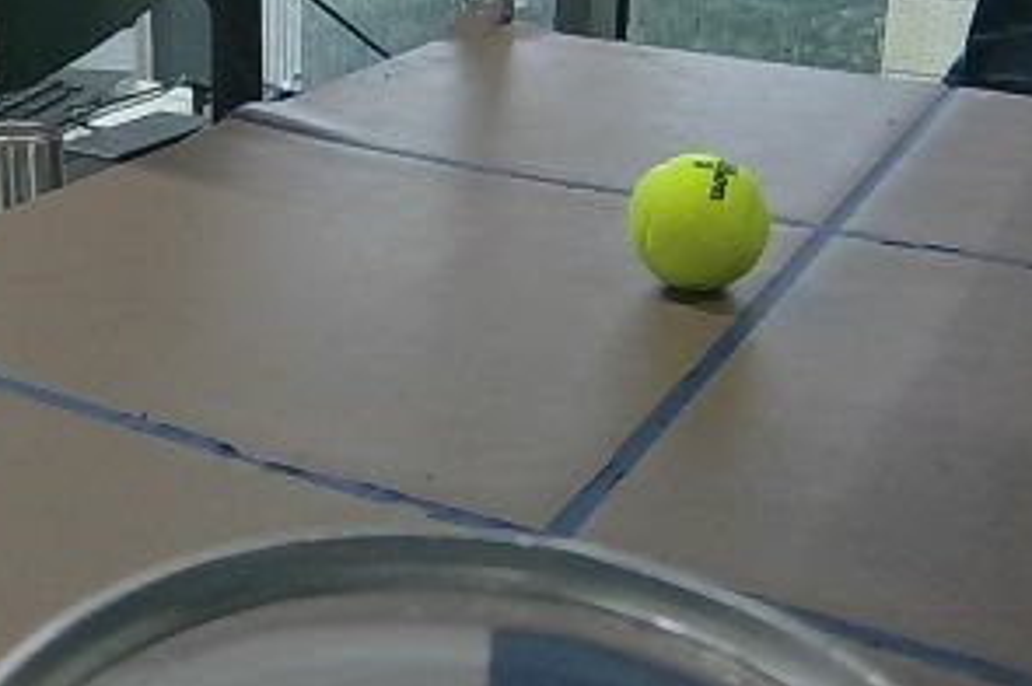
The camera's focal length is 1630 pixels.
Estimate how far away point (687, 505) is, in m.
0.590
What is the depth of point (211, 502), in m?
0.586
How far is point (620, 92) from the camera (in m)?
1.198
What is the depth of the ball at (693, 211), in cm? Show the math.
True span ≈ 6.5 cm
Edges: (668, 159), (729, 282)
Apparent span = √((729 - 668)² + (282 - 159)²) = 137 px
Distance from the camera = focal length × true span / apparent span = 1630 × 6.5 / 137 = 77.3 cm
